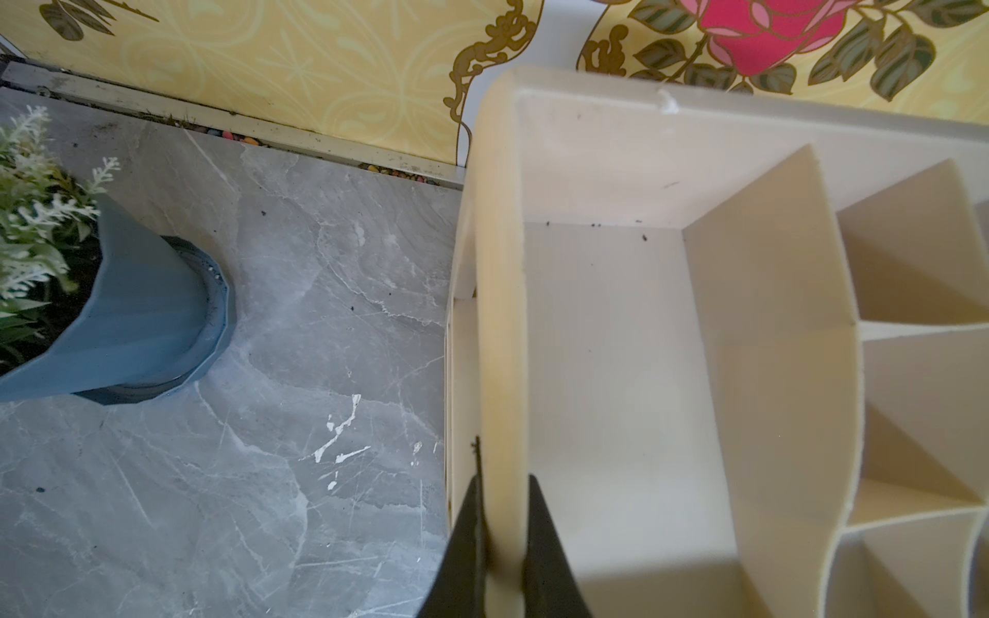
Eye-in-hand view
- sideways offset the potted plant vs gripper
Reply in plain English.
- With respect to the gripper tips, the lateral displacement of the potted plant is 8.8 inches left.
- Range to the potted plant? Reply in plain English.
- The z-distance from the camera to the potted plant is 8.0 inches.
